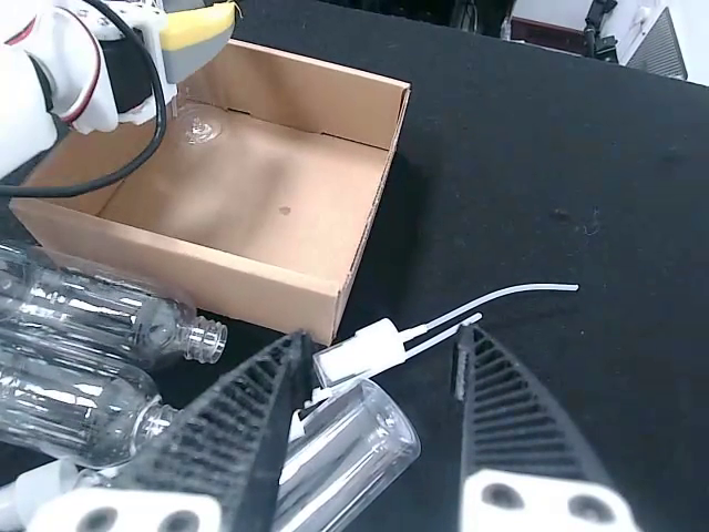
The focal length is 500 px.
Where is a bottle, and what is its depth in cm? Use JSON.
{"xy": [126, 318], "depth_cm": 22.5}
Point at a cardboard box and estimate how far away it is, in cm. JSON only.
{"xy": [252, 218], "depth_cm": 28.4}
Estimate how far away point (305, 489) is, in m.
0.204
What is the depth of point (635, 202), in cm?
31.3
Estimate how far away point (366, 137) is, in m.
0.315
